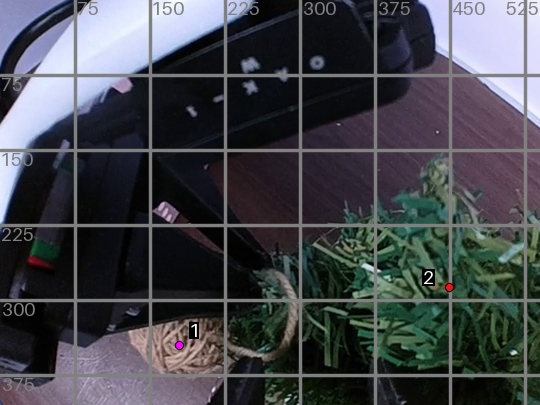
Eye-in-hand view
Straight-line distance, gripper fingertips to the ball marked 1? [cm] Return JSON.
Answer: {"value_cm": 6.9}
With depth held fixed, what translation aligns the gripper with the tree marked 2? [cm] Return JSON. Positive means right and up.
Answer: {"right_cm": 2.6, "up_cm": 3.8}
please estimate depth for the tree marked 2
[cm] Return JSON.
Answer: {"value_cm": 6.9}
